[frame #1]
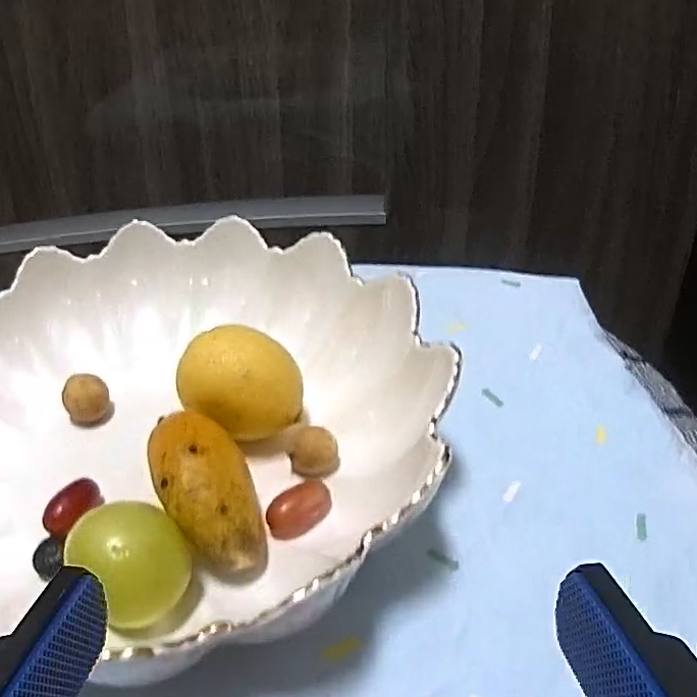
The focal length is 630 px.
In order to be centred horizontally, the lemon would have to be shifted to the right.
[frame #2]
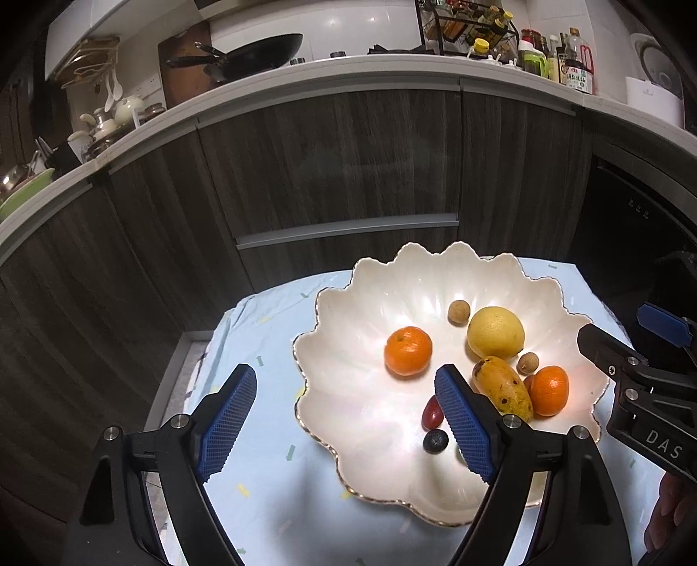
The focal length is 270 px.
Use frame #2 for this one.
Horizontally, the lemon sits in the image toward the right.
